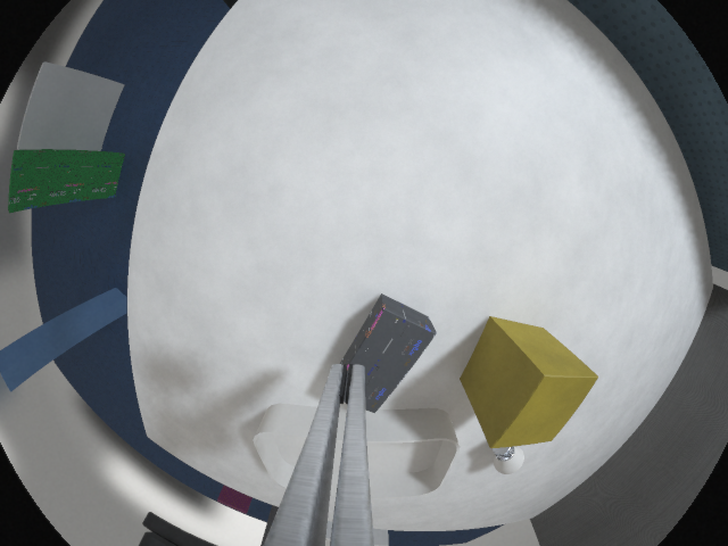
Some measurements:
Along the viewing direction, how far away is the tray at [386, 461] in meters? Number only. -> 0.251
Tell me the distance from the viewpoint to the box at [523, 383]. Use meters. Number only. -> 0.127
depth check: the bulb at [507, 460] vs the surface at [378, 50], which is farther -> bulb at [507, 460]
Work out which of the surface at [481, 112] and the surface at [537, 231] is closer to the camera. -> surface at [481, 112]
